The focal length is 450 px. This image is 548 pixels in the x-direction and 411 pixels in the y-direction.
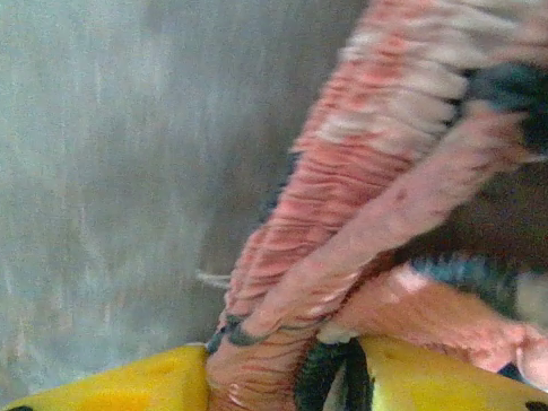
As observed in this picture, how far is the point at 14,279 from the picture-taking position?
0.097 metres

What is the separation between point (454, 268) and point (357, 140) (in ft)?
0.082

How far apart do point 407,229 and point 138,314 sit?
0.067m

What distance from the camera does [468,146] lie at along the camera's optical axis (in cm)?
6.1

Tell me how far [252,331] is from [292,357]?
1.1cm

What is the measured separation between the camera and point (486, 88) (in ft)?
0.197

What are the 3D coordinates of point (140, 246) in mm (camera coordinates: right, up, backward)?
(-29, -9, -97)

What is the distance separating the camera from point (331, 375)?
92 mm

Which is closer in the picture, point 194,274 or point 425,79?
point 425,79

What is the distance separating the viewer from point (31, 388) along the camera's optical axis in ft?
0.360

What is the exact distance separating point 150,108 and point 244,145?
2.0cm

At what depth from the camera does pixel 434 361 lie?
7.7 cm

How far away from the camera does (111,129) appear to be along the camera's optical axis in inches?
3.40

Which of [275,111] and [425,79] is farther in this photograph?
[275,111]

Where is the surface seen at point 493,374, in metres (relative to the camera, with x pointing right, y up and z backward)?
(0.035, -0.027, -0.072)

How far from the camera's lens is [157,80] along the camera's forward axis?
0.274 feet

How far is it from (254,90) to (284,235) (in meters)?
0.029

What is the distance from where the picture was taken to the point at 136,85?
0.273ft

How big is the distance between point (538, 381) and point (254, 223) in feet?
0.217

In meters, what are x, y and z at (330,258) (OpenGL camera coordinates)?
(0.009, -0.009, -0.074)

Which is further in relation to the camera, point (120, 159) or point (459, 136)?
point (120, 159)
